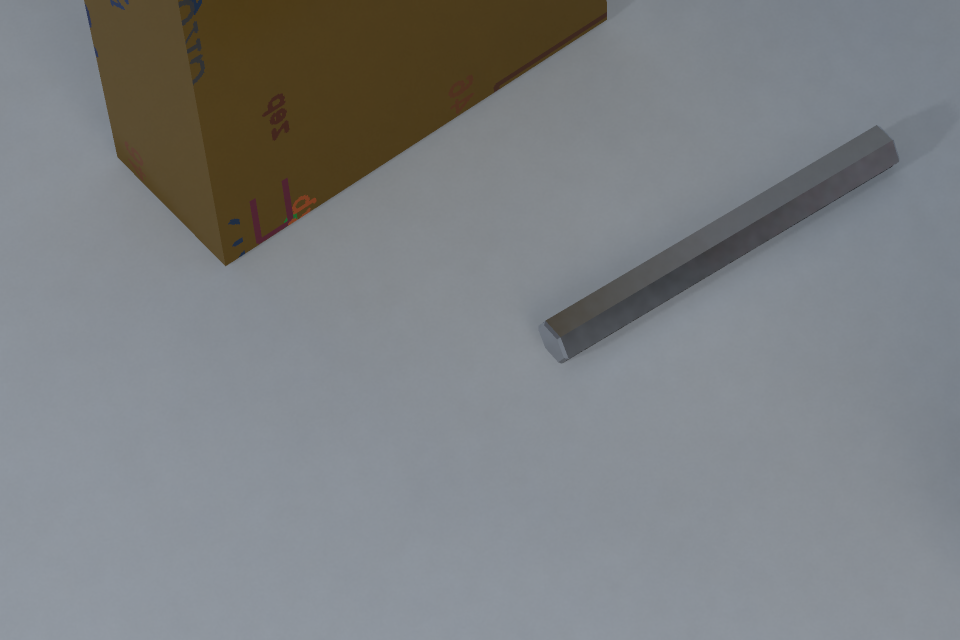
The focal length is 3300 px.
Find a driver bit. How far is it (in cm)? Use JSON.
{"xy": [717, 244], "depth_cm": 61.9}
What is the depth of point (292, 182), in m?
0.628
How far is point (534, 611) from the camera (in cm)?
58.2
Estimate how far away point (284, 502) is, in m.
0.598
